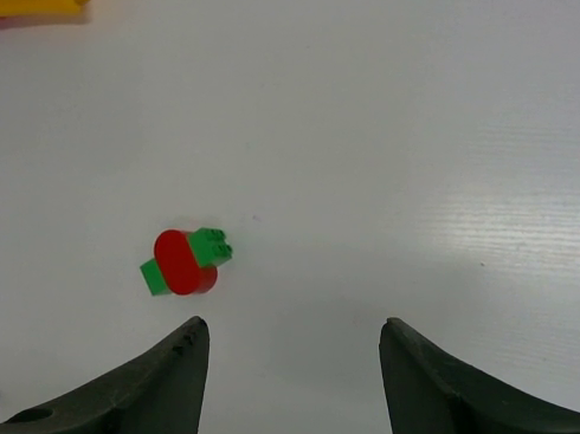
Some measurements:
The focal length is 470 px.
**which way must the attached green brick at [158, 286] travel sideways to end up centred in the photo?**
right

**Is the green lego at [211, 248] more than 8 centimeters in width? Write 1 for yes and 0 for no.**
0

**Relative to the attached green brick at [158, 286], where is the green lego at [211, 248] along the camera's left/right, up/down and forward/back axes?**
right: 5.3 centimeters / up: 3.5 centimeters / back: 1.7 centimeters

